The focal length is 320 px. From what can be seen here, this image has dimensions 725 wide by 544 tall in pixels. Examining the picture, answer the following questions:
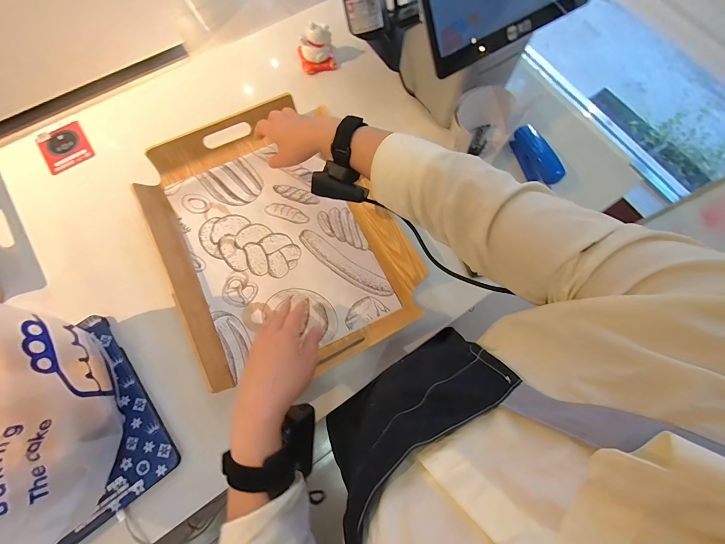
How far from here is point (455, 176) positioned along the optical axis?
30.3 centimetres

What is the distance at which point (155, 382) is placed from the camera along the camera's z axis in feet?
1.51

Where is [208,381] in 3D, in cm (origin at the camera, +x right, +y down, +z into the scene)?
(-19.7, 14.0, 41.1)

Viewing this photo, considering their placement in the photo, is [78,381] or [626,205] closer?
[78,381]

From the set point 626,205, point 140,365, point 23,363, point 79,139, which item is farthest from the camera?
point 626,205

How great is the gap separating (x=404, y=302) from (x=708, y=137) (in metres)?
1.97

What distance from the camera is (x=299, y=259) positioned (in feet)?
1.64

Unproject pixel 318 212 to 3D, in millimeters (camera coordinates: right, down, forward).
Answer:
(-72, -98, 525)

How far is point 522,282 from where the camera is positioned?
27.6cm

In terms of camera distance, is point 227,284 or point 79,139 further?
point 79,139

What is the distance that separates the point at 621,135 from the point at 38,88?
2806 millimetres

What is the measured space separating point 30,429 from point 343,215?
0.44 meters

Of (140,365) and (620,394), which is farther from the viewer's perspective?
(140,365)

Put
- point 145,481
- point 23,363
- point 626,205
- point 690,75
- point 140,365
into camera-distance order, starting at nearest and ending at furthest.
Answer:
1. point 23,363
2. point 145,481
3. point 140,365
4. point 626,205
5. point 690,75

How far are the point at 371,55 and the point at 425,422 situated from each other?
0.64 metres

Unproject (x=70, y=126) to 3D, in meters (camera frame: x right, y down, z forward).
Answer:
(-0.512, -0.255, 0.565)

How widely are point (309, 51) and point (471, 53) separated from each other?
0.963 feet

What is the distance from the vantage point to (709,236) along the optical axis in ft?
2.96

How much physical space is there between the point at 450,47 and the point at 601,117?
4.767ft

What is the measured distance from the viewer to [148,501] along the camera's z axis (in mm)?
412

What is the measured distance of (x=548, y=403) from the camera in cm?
21.7

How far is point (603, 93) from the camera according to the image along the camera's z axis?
1.65m

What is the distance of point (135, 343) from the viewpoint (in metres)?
0.46
